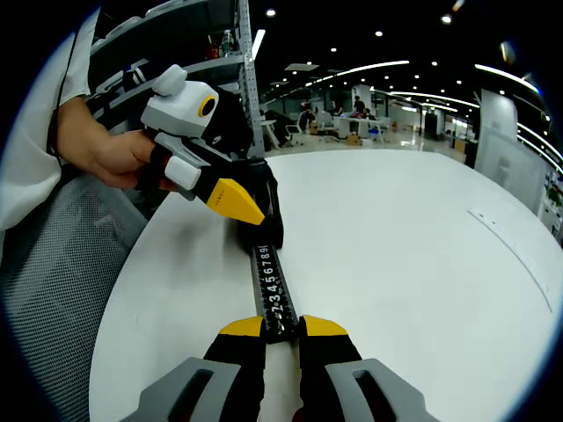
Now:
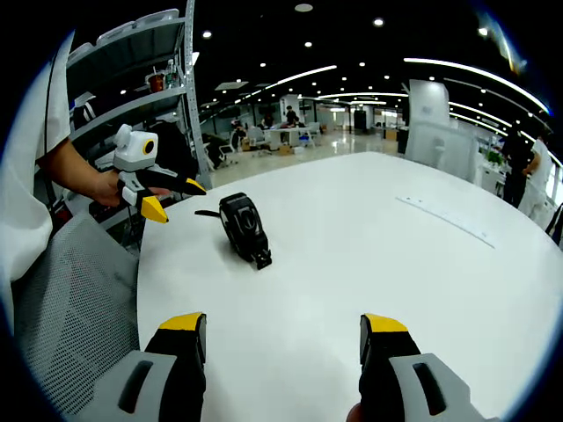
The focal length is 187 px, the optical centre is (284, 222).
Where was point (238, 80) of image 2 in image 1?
[309, 62]
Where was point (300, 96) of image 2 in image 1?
[372, 88]
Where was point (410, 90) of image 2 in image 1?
[481, 100]
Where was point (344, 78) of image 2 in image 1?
[417, 76]
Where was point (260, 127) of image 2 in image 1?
[330, 113]
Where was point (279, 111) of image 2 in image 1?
[350, 100]
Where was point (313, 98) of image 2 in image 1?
[385, 93]
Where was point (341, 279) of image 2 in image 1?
[364, 320]
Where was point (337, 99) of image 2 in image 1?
[409, 98]
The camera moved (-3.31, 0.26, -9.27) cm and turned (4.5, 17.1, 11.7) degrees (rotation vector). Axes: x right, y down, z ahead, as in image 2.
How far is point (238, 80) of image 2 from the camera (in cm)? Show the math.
In image 1: (309, 62)
Lens distortion: too large to triangulate
Depth by eye ≈ 418.0 cm
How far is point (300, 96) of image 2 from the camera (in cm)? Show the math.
In image 1: (372, 88)
Lens distortion: too large to triangulate
Depth by eye ≈ 498.9 cm
